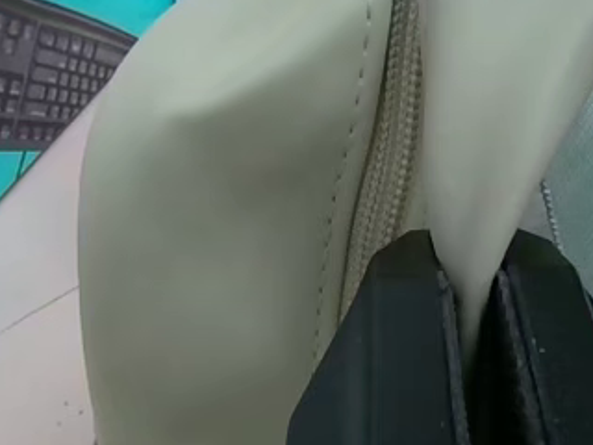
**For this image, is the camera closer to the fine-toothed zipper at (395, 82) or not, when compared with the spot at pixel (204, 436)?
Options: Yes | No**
Yes

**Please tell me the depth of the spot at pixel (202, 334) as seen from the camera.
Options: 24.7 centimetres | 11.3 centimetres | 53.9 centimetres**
11.3 centimetres

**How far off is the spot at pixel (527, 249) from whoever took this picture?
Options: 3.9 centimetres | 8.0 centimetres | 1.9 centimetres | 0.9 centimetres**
8.0 centimetres

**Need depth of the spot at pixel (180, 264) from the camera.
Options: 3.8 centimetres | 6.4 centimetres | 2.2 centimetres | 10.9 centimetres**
10.9 centimetres

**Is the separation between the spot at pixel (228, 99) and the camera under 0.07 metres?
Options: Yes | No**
No

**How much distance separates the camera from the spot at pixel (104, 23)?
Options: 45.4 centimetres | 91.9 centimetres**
45.4 centimetres

